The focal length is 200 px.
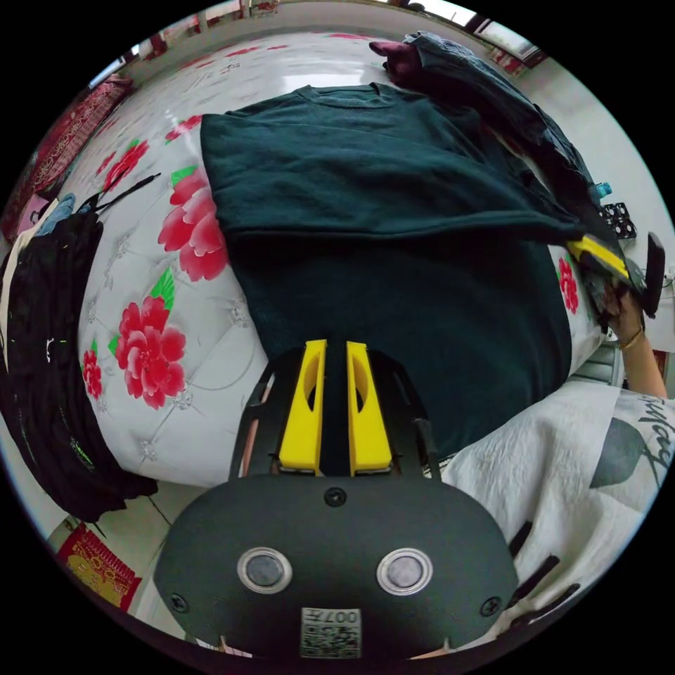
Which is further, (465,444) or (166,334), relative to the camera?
(465,444)

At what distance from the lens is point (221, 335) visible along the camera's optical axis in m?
0.181

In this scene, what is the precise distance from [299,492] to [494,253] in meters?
0.310

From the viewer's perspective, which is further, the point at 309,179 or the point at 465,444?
the point at 465,444

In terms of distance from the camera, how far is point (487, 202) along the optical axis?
0.191 meters

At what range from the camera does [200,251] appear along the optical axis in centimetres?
17.3

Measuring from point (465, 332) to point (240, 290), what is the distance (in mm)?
249

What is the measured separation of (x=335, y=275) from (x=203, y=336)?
0.151 m

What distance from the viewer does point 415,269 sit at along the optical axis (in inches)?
7.44

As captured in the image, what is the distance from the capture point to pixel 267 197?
0.159 metres

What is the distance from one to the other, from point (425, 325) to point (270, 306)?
0.155 meters

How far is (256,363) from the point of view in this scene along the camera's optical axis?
0.609 ft

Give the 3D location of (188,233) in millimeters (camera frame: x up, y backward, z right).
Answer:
(128, -170, -180)

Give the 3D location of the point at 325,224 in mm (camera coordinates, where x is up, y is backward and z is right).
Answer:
(113, -169, -14)

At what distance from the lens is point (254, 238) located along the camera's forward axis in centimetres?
15.5

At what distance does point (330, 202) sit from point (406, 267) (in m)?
0.103

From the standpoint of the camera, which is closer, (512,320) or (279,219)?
(279,219)

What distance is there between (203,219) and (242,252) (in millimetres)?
85

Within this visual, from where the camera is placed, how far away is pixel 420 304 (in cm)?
19.2

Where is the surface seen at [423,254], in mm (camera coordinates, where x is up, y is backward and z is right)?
(95, -188, 89)

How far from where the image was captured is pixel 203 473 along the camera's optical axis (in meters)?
0.185
